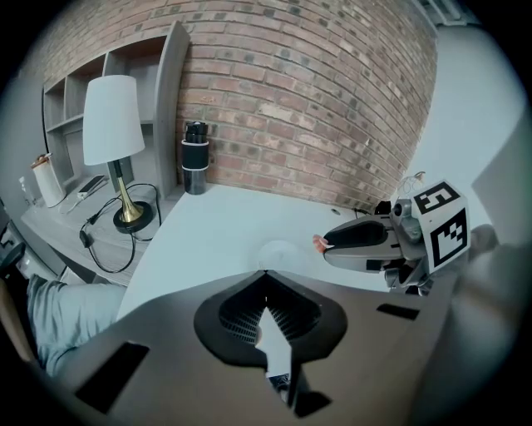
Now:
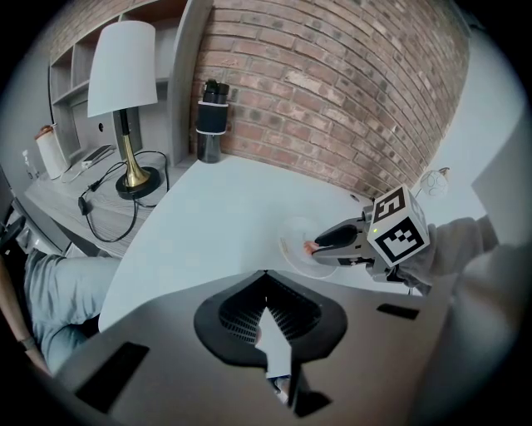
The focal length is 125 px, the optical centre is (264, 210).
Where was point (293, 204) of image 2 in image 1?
[272, 227]
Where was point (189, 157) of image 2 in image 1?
[178, 188]
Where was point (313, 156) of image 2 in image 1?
[292, 179]
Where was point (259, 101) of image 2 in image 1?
[237, 134]
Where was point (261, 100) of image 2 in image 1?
[238, 133]
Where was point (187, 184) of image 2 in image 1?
[177, 217]
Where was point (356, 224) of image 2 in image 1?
moved
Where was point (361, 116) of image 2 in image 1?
[333, 136]
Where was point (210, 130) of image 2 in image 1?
[194, 167]
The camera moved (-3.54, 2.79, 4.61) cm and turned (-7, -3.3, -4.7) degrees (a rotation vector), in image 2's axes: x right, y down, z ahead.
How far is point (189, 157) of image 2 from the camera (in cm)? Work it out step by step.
Same point in image 1: (178, 188)
Lens distortion: too large to triangulate
Depth ≈ 42.5 cm
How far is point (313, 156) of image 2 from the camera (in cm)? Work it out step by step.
Same point in image 1: (292, 179)
Lens distortion: small
Without the rotation = (292, 179) rotated by (7, 3.3, 4.7) degrees = (304, 164)
Shift in x = 304 - 313 = -9 px, too small to triangulate
Depth ≈ 49.1 cm
